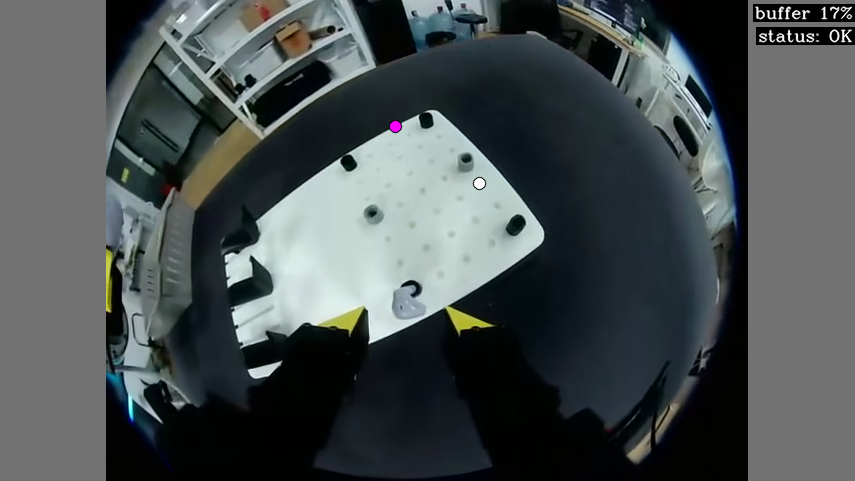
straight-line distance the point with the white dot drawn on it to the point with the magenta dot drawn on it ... 10.1cm
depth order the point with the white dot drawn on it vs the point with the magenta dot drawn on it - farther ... the point with the magenta dot drawn on it
